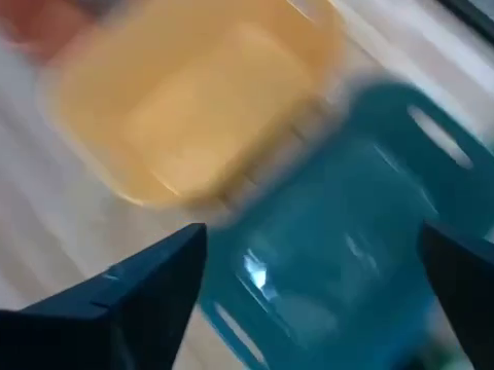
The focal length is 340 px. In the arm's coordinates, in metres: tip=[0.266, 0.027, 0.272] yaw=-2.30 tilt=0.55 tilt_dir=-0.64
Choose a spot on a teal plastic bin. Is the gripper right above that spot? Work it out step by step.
Teal plastic bin: at (315, 279)
Going straight down, the gripper lands at: (310, 245)
Offset right in the image ~ 0.005 m
Offset up in the image ~ -0.037 m
Image right, in the arm's axes = (cos(yaw), sin(yaw)) = (cos(-2.30), sin(-2.30)) = (-0.666, -0.746)
Image up, in the arm's axes = (-sin(yaw), cos(yaw)) = (0.746, -0.666)
Move = offset right * image right + offset up * image up = 0.005 * (-0.666, -0.746) + (-0.037) * (0.746, -0.666) = (-0.031, 0.021) m
Goal = tip + move = (0.266, 0.027) + (-0.031, 0.021) = (0.235, 0.048) m
Length of the move = sqrt((-0.031)**2 + 0.021**2) = 0.037 m
Lined up (within 0.02 m)? 0.037 >= 0.02, so no
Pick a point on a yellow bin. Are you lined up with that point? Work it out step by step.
Yellow bin: at (175, 93)
Going straight down, the gripper lands at: (310, 245)
Offset right in the image ~ -0.175 m
Offset up in the image ~ 0.195 m
Image right, in the arm's axes = (cos(yaw), sin(yaw)) = (cos(-2.30), sin(-2.30)) = (-0.666, -0.746)
Image up, in the arm's axes = (-sin(yaw), cos(yaw)) = (0.746, -0.666)
Move = offset right * image right + offset up * image up = -0.175 * (-0.666, -0.746) + 0.195 * (0.746, -0.666) = (0.262, 0.001) m
Goal = tip + move = (0.266, 0.027) + (0.262, 0.001) = (0.528, 0.028) m
Length of the move = sqrt(0.262**2 + 0.001**2) = 0.262 m
Lined up (within 0.02 m)? 0.262 >= 0.02, so no
